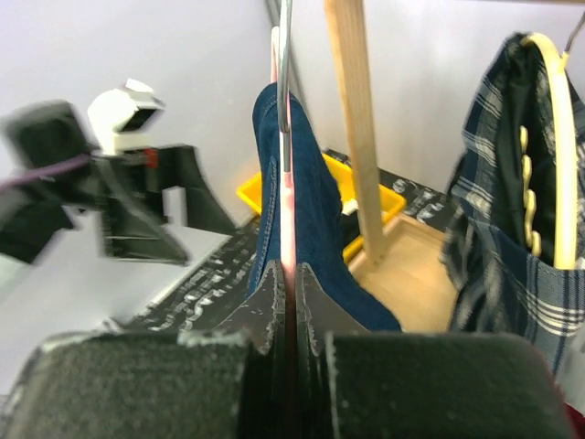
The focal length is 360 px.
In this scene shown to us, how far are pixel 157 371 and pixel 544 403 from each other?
0.034 m

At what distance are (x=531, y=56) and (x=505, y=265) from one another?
0.279 metres

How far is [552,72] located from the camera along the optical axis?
280 millimetres

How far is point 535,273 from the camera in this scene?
0.237 m

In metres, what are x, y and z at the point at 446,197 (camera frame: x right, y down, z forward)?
(0.349, -0.061, 0.829)

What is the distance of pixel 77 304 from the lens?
794mm

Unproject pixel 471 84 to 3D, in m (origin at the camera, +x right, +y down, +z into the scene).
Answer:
(0.307, -0.244, 0.623)

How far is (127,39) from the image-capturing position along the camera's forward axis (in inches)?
25.39

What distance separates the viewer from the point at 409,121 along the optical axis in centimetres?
78.5

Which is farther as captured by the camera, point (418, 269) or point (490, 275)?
point (418, 269)

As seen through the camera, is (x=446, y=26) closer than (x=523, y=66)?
No

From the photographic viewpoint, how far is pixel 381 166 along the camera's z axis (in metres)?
0.969

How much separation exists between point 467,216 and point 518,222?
1.86 inches

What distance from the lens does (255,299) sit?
100mm

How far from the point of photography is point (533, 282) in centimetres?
24.1

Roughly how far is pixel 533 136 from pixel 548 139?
0.59 inches

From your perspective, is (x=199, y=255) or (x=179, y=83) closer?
(x=179, y=83)
